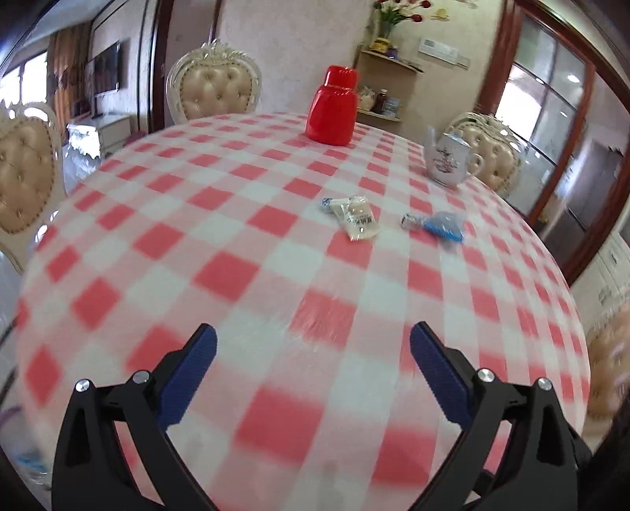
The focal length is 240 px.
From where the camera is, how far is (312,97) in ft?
3.792

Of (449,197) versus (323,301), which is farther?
(449,197)

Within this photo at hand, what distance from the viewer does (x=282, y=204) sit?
36.2cm

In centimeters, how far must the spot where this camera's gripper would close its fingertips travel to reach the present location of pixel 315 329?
9.7

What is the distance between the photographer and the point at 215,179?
38.4 centimetres

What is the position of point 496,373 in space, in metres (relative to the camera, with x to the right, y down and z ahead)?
(0.223, 0.140, 0.208)

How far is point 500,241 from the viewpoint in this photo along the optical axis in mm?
451

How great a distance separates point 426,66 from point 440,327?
5.141ft

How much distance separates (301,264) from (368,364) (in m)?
0.134

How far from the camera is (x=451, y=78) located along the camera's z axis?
987 millimetres

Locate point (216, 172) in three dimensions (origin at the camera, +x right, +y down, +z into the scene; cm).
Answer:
(-18.1, -16.1, 40.5)

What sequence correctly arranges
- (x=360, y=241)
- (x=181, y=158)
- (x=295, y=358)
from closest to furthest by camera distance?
(x=295, y=358)
(x=360, y=241)
(x=181, y=158)

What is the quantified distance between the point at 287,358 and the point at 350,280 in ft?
0.391

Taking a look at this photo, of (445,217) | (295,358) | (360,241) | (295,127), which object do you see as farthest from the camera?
(295,127)

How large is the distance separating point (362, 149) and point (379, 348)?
0.604 m

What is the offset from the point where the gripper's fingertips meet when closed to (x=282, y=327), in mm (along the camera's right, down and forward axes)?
(-29, 29, 87)

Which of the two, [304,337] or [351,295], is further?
[351,295]

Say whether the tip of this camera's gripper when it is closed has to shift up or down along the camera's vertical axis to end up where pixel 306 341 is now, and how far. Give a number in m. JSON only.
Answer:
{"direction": "down", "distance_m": 0.040}

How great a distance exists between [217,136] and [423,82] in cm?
132.0

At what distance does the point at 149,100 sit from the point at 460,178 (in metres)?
2.734

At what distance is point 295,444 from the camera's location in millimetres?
143

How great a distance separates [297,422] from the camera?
157mm

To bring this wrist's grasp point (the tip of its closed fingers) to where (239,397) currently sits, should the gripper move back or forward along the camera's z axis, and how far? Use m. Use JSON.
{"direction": "forward", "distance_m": 0.031}

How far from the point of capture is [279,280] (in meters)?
0.256

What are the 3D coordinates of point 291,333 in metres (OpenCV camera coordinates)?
(-0.020, 0.069, 0.214)

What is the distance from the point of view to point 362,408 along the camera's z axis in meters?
0.172

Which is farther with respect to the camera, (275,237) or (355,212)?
(355,212)
